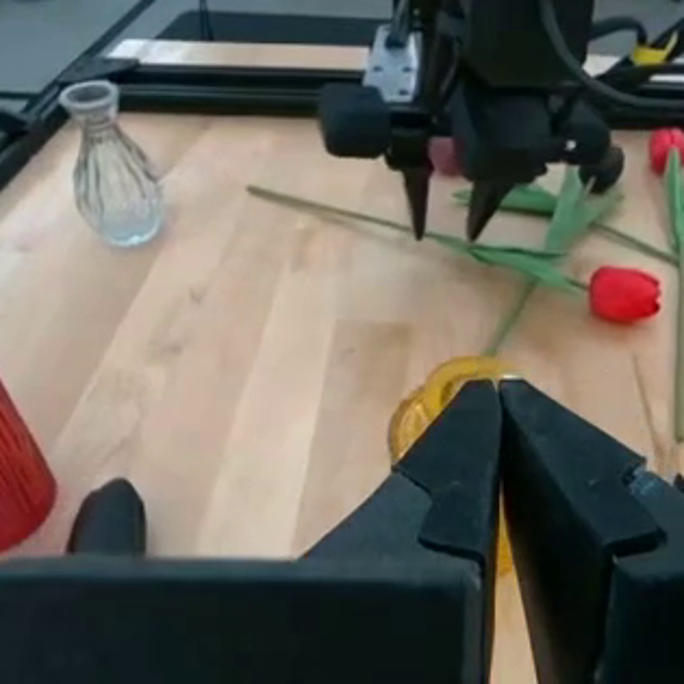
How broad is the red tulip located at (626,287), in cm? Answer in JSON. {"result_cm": 4.4}
